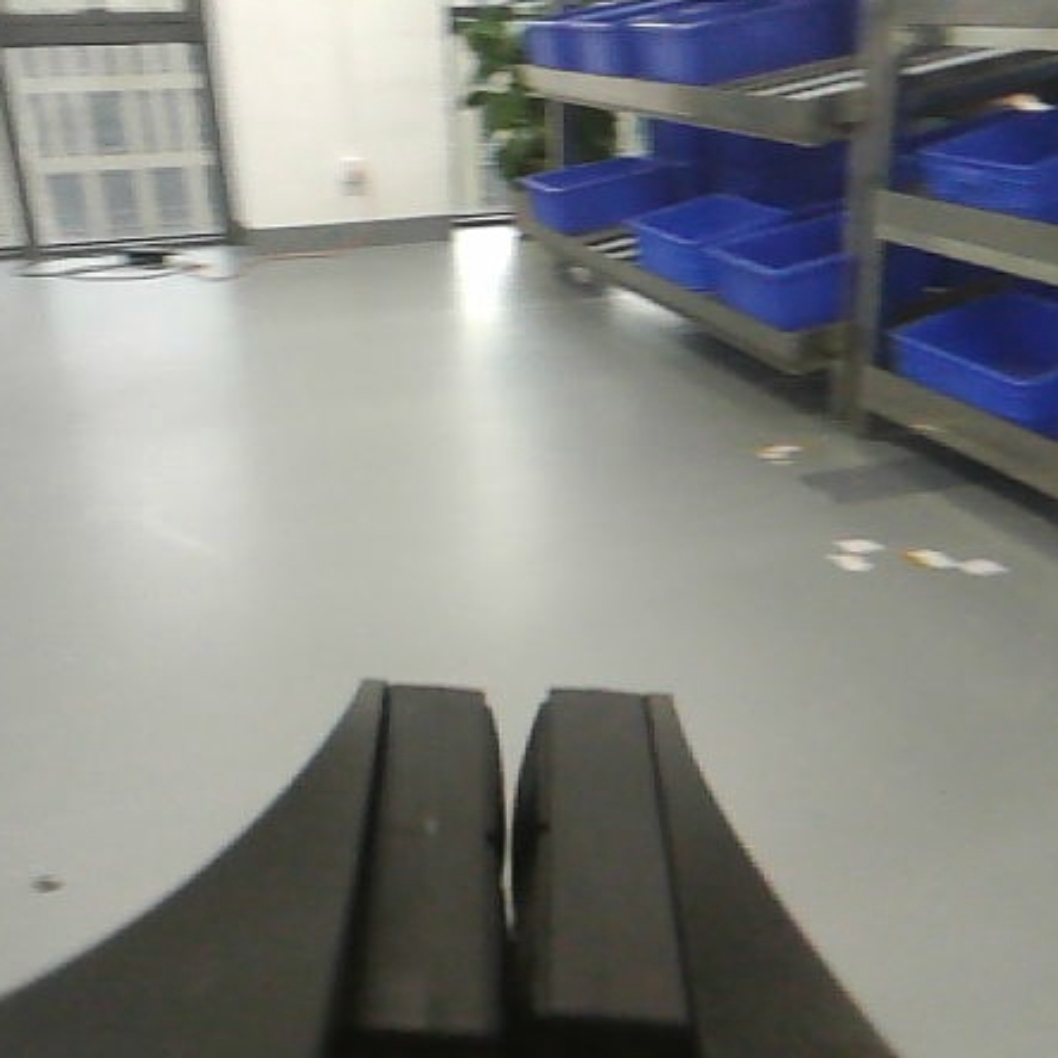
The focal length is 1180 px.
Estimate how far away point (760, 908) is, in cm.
9.1
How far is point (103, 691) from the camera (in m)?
1.85
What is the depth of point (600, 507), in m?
2.43
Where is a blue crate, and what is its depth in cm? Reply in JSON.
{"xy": [700, 220], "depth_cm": 320.3}
